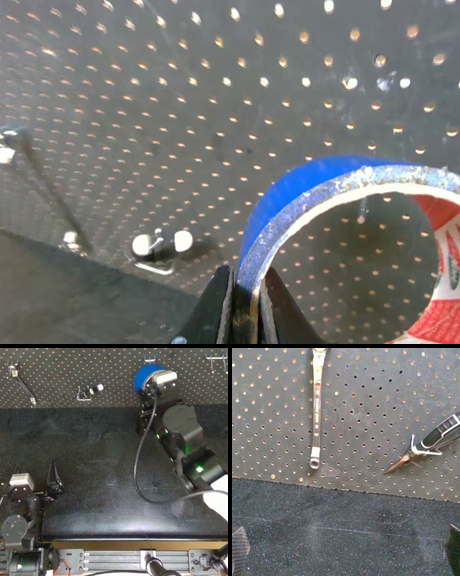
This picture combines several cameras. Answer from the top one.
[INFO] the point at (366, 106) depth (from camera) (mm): 181
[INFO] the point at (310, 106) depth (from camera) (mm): 196
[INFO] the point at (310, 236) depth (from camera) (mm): 255
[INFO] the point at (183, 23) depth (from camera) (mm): 202
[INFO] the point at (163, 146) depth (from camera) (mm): 271
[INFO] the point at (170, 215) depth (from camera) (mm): 325
